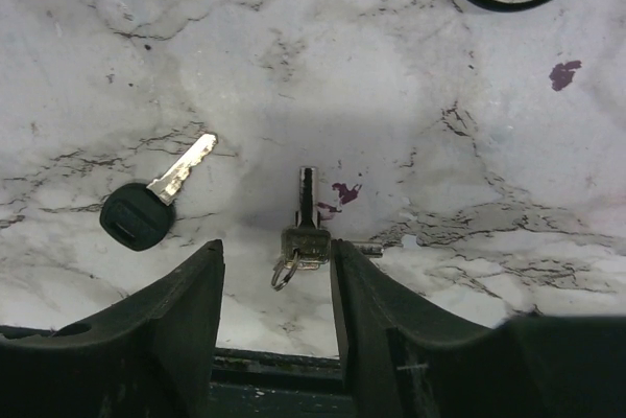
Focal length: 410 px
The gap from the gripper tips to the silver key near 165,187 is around 2.0 inches.
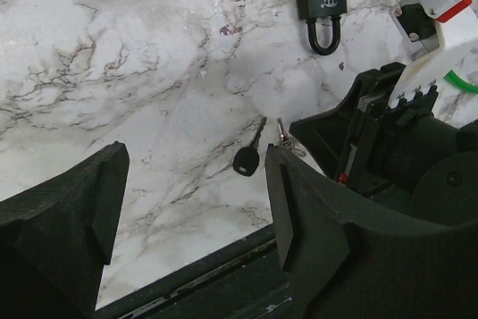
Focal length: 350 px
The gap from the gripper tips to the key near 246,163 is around 8.2 inches.
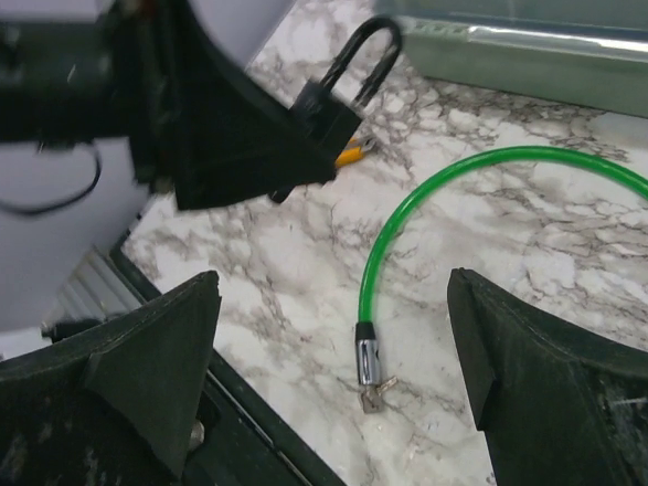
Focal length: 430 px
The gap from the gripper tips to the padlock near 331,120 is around 4.5 inches.
